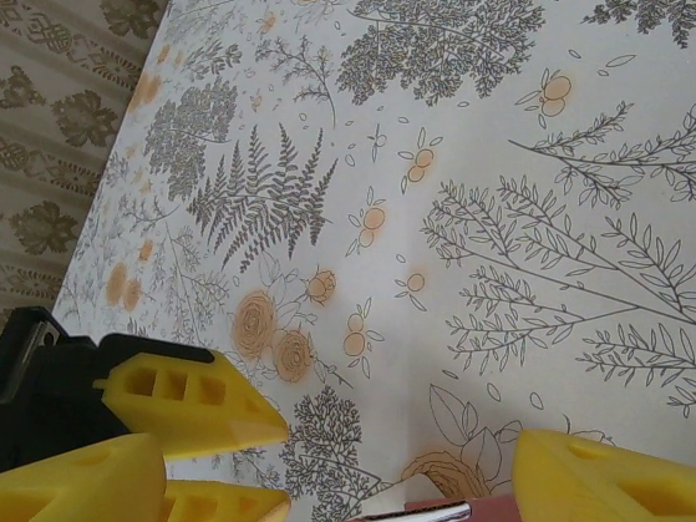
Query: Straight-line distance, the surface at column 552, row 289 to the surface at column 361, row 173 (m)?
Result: 0.117 metres
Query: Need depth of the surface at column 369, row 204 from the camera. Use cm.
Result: 24.4 centimetres
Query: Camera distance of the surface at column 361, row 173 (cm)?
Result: 25.3 centimetres
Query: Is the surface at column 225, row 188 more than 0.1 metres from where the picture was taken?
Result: yes
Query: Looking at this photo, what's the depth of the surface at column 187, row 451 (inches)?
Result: 7.0 inches
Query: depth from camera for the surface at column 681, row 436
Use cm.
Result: 13.8 centimetres
